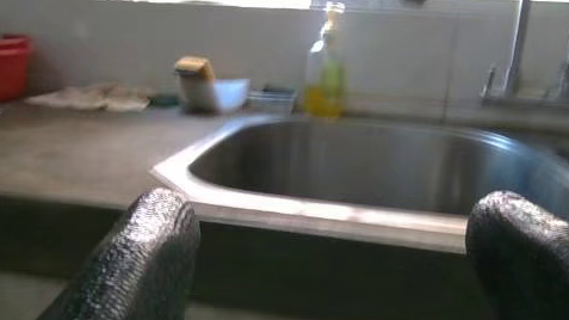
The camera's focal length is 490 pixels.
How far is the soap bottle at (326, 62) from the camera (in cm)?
83.3
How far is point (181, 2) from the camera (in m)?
0.926
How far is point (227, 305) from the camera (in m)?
0.406
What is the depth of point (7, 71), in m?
0.854
